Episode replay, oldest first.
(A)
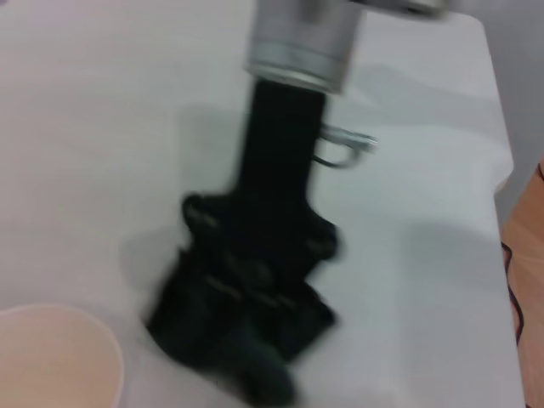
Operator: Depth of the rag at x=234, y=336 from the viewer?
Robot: Close to 10.8 inches.
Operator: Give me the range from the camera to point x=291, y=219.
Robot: Somewhere near 11.3 inches.
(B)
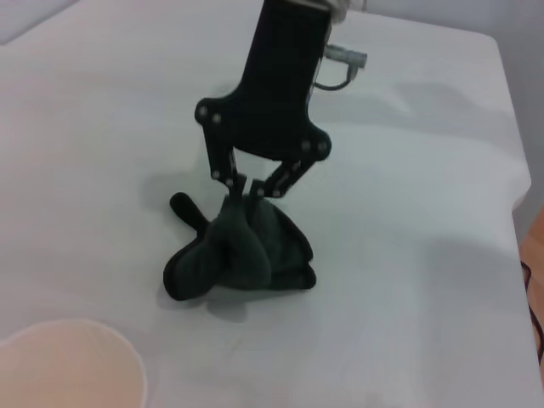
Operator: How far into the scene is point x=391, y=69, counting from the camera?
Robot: It's 26.4 inches away.
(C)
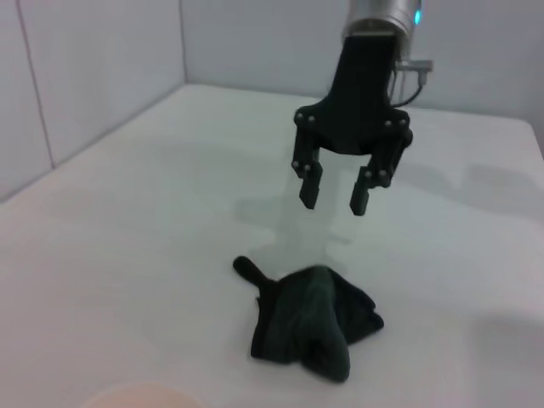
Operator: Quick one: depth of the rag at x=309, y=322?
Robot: 16.1 inches or so.
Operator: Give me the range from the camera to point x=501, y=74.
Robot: Approximately 31.8 inches.
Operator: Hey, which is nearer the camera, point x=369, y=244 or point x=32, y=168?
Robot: Point x=369, y=244 is closer.
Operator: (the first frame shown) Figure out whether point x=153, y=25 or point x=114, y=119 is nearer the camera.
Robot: Point x=114, y=119, it seems.
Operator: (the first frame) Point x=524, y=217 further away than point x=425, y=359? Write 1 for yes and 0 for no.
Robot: 1
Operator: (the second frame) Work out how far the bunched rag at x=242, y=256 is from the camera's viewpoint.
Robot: Looks like 12.7 inches.
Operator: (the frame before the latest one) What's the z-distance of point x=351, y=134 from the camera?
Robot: Depth: 21.2 inches.
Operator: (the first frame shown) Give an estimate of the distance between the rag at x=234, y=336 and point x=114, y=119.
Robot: roughly 11.0 inches
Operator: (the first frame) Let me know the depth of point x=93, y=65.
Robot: 21.4 inches, roughly.
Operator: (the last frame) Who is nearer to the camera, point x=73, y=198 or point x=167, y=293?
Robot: Pretty sure it's point x=167, y=293.
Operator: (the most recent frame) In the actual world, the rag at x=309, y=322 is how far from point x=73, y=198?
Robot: About 12.8 inches, straight-line.
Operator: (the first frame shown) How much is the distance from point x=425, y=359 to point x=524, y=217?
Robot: My estimate is 48.6 inches.
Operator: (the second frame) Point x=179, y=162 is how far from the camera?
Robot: 18.5 inches, roughly.
